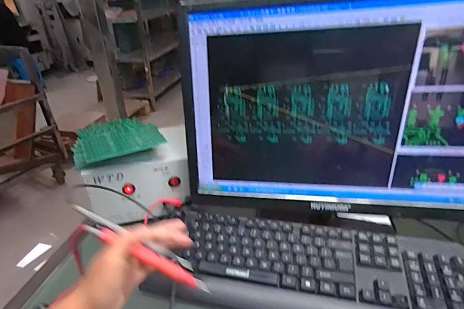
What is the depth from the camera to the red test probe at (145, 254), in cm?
34.6
